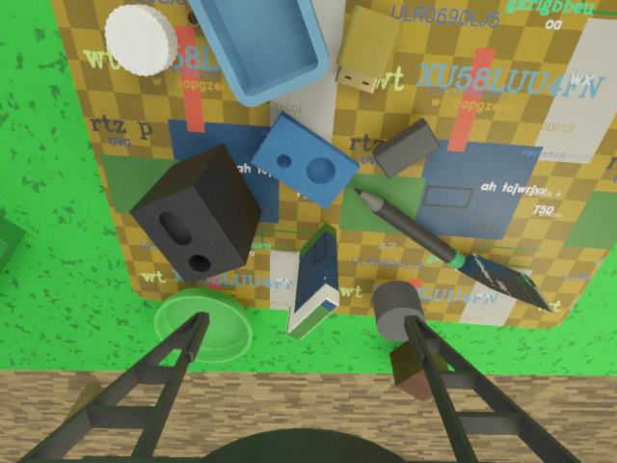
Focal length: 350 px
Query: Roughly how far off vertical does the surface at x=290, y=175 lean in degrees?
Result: 90 degrees
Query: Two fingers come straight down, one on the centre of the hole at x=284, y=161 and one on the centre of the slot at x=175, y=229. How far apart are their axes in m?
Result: 0.07 m
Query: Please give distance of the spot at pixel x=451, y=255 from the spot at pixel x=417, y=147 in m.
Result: 0.11 m
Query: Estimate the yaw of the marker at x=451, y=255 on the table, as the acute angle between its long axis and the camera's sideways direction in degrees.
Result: 36 degrees
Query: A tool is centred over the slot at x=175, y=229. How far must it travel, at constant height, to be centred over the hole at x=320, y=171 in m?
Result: 0.09 m
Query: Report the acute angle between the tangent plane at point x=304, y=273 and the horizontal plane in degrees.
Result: 90 degrees
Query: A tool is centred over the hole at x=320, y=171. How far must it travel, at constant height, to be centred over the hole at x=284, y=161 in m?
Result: 0.03 m
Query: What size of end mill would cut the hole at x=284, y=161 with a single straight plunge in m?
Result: 0.01 m
